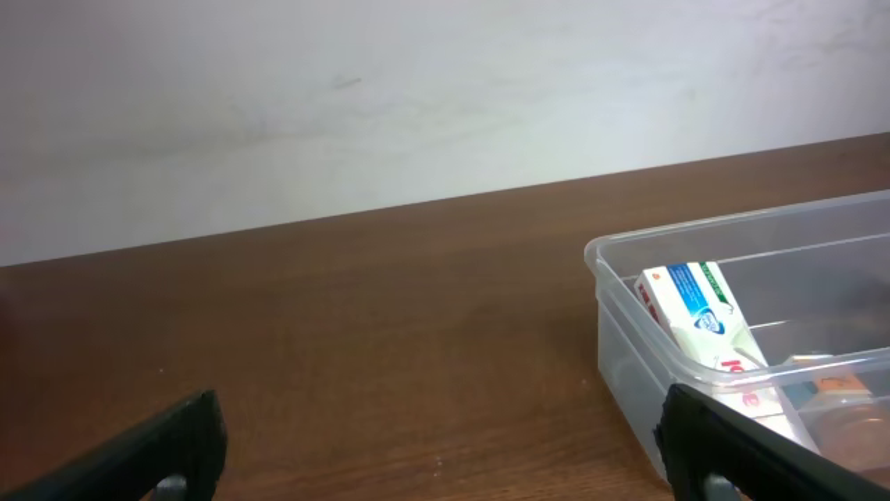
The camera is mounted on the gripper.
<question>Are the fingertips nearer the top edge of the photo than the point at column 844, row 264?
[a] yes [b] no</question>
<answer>[b]</answer>
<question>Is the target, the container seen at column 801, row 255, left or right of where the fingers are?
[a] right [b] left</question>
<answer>[a]</answer>
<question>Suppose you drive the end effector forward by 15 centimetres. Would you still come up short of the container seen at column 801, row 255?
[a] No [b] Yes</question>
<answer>[b]</answer>
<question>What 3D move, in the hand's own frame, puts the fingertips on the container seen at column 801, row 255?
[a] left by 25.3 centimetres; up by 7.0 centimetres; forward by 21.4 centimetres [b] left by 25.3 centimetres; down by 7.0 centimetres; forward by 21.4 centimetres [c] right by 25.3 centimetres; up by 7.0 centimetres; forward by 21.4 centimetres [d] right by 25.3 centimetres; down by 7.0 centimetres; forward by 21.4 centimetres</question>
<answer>[d]</answer>
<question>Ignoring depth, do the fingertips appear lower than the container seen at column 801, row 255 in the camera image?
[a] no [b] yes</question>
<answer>[b]</answer>
